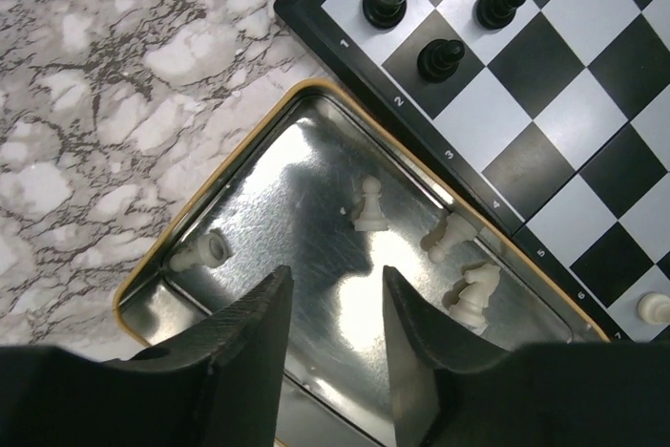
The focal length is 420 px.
### I need the width of the corner square seen at [530, 170].
A. 3.1 cm B. 2.0 cm
A

### Report the depth value at the metal tray.
A. 31.7 cm B. 18.9 cm C. 53.0 cm D. 88.6 cm
B

### distance camera the corner square seen at [530, 170]
A. 35.8 cm B. 18.3 cm
B

